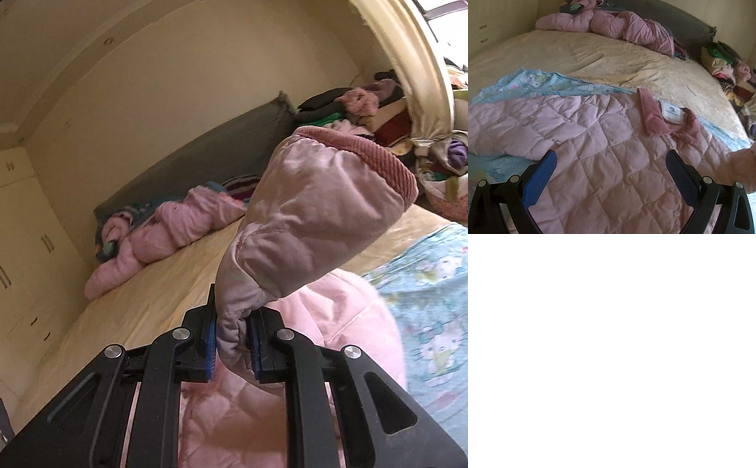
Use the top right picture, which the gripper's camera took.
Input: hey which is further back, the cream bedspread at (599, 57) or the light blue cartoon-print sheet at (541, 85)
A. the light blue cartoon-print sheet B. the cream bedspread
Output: B. the cream bedspread
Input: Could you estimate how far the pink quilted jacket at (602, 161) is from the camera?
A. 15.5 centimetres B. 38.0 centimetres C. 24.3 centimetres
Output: C. 24.3 centimetres
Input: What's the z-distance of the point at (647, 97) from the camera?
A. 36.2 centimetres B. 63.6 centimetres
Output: A. 36.2 centimetres
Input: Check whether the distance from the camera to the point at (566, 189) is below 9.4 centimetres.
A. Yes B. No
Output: B. No
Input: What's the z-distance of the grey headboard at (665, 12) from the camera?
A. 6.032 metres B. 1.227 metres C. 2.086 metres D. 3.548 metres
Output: B. 1.227 metres
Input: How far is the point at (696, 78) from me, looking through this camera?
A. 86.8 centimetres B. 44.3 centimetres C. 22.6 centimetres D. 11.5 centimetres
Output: A. 86.8 centimetres
